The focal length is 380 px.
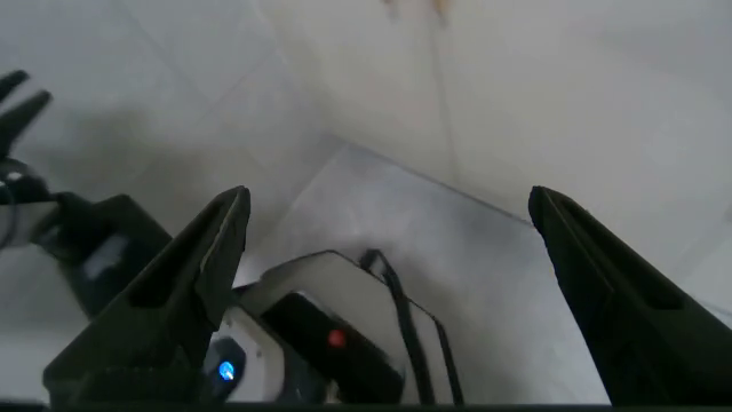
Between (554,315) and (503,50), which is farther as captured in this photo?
(554,315)

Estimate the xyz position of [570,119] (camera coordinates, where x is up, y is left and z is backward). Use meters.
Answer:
(0.106, -0.257, -0.465)

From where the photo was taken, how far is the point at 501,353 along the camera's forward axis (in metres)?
0.734

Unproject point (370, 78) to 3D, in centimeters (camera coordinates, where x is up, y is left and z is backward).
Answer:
(23.5, -1.1, -69.8)

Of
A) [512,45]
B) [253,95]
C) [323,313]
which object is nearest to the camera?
[512,45]

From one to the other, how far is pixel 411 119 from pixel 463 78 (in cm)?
20.4

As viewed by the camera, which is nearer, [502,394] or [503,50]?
[503,50]

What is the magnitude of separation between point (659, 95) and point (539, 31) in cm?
13.3

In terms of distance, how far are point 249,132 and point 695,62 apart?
2.612 ft

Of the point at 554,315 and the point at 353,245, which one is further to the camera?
the point at 353,245

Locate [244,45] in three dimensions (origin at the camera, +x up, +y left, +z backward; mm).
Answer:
(334, 251, -783)

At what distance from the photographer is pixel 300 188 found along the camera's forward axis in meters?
1.091

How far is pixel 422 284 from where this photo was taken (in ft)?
2.800

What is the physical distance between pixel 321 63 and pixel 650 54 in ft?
1.877

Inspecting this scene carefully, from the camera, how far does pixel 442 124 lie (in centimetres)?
67.3

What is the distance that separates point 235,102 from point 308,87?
18.4 cm

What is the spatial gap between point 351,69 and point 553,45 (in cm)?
39.8

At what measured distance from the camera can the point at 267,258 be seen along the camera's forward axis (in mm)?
1054

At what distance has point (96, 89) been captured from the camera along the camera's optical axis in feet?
2.079

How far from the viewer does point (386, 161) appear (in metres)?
1.041

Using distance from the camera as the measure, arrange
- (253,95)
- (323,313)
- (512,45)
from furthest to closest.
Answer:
(253,95) > (323,313) > (512,45)

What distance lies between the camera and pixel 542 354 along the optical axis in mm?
709

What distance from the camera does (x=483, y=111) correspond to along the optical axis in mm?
563
